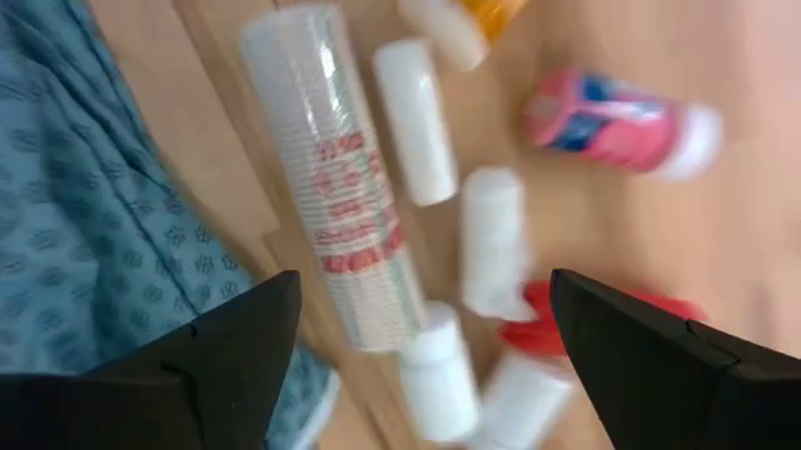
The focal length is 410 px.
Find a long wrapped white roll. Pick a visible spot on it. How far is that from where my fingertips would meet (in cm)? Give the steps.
Where the fingertips would meet: pixel (438, 294), depth: about 10.9 cm
Long wrapped white roll: pixel (332, 175), depth: about 17.3 cm
Ahead = object depth - fingertip depth = 17.3 - 10.9 = 6.4 cm
Right of the fingertips: about -3.9 cm
Down from the fingertips: about -4.0 cm
Straight-line distance = sqrt(ahead^2 + right^2 + down^2) = sqrt(6.4^2 + (-3.9)^2 + (-4.0)^2) = 8.5 cm
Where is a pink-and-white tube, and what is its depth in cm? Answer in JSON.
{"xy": [613, 119], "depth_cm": 18.1}
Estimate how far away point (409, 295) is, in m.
0.200
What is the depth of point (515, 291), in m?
0.213
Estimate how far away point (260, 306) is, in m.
0.081
